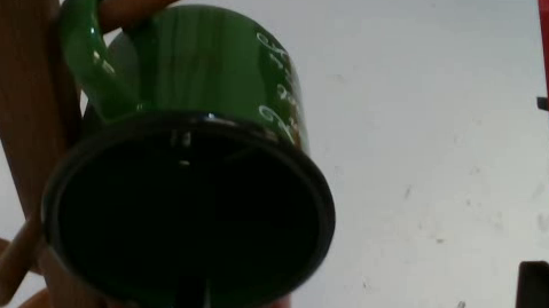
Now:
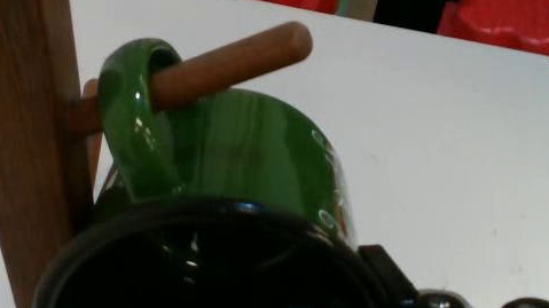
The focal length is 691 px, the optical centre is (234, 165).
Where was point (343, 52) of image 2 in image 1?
out of view
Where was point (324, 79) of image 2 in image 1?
[291, 6]
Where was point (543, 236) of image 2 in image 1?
[499, 137]
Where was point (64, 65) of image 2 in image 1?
out of view
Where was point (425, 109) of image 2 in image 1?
[388, 28]
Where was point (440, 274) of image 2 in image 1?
[405, 178]
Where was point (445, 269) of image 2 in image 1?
[409, 174]
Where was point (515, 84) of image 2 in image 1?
out of view
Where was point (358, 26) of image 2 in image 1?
out of view
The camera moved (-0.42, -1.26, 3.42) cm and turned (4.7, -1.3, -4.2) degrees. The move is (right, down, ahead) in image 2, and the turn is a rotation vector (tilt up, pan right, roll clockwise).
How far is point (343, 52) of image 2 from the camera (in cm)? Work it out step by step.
In image 1: out of view, so can't triangulate
Depth by eye ≈ 66.3 cm
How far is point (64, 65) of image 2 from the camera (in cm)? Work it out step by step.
In image 1: out of view, so can't triangulate
Depth by eye ≈ 15.8 cm
